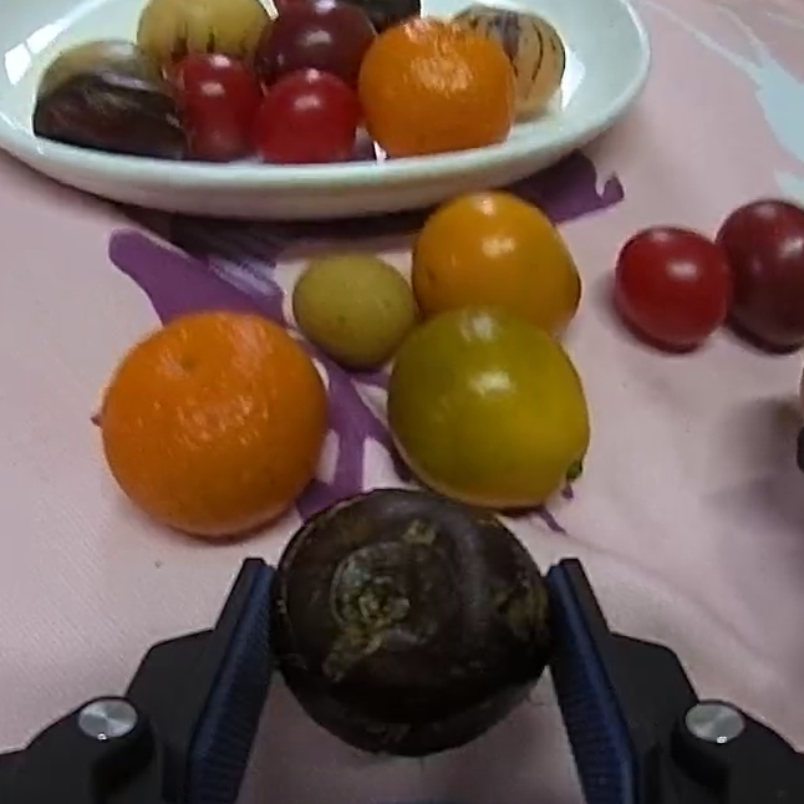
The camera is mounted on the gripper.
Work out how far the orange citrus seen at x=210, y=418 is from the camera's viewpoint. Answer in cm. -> 13.5
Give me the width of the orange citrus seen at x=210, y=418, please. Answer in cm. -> 4.4
